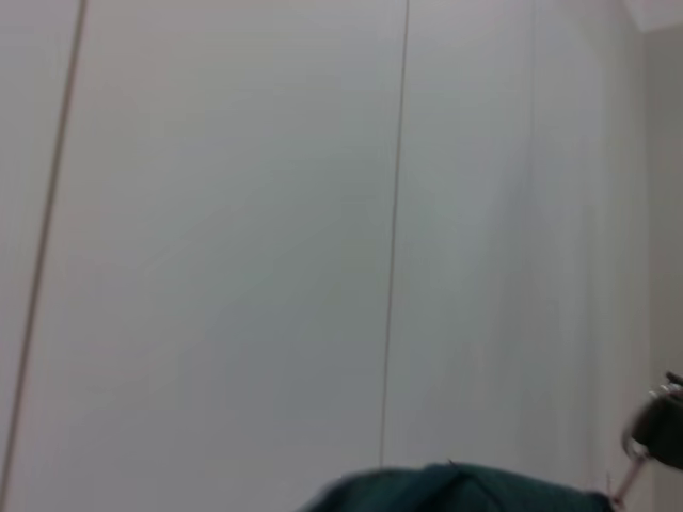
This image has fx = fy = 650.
Input: Could you work out the distance between the pale panelled wall at [268, 268] and point [596, 52]?
Output: 1093 millimetres
Input: Estimate the camera's range to the pale panelled wall at [268, 268].
Output: 541 millimetres
Input: Estimate depth: point [371, 246].
Output: 662 millimetres
Input: For this image, determine the depth of point [276, 442].
Output: 533 millimetres
Input: Check which of point [100, 414] and point [574, 131] is farther from the camera.
Output: point [574, 131]
